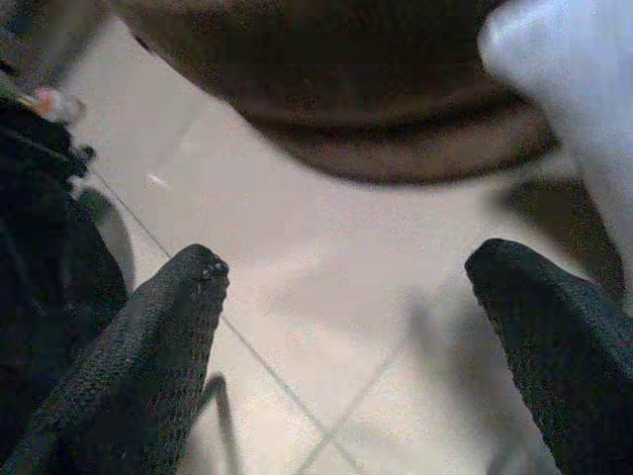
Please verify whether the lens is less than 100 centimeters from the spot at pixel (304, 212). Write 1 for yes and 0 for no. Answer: 1
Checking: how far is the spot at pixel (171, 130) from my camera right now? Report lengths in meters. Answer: ~0.811 meters
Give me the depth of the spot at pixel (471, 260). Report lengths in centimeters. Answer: ~10.4 centimeters
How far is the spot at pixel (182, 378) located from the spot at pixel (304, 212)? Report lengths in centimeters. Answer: ~54.9 centimeters
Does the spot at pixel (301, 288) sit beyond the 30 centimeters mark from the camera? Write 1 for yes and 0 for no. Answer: 1
